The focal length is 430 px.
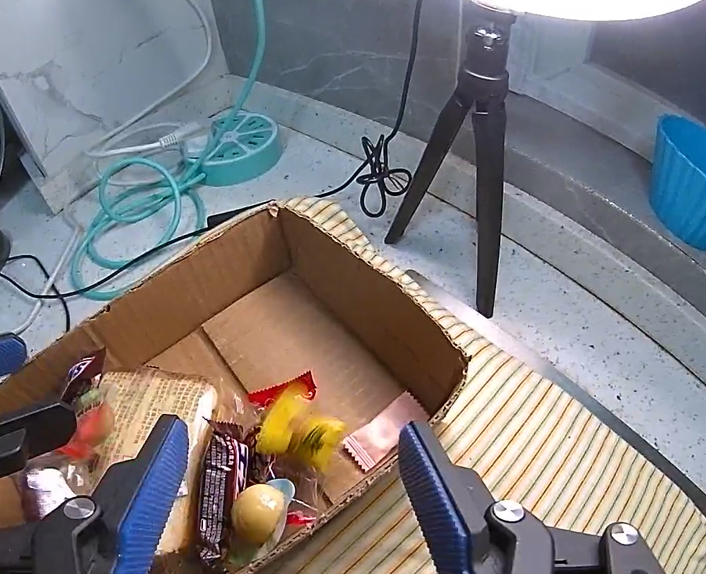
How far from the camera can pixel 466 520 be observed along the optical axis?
0.241 feet

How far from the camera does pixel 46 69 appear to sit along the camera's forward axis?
343mm

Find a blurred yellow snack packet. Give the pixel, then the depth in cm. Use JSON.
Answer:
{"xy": [298, 425], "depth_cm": 20.3}

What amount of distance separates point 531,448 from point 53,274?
452 millimetres

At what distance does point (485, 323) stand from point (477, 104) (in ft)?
0.542

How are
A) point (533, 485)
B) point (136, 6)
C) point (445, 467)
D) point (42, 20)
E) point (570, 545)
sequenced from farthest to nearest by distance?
point (136, 6) > point (42, 20) > point (533, 485) > point (445, 467) > point (570, 545)

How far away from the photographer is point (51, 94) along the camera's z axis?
0.366m

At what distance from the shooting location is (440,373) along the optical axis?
0.219m

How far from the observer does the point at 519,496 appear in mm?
215

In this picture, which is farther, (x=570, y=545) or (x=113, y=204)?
(x=113, y=204)

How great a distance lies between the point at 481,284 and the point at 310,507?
20.5 cm

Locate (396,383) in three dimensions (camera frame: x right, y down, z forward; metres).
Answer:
(0.027, 0.058, 0.254)

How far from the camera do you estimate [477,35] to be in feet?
0.699

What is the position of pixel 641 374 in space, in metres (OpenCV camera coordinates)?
(0.249, 0.067, 0.297)

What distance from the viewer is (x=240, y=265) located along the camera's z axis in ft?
0.923

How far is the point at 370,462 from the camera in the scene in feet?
0.725

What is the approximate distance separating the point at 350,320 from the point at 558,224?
0.207m

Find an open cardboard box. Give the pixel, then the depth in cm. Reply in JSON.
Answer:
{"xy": [357, 273], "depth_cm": 24.8}

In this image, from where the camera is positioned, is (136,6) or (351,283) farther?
(136,6)
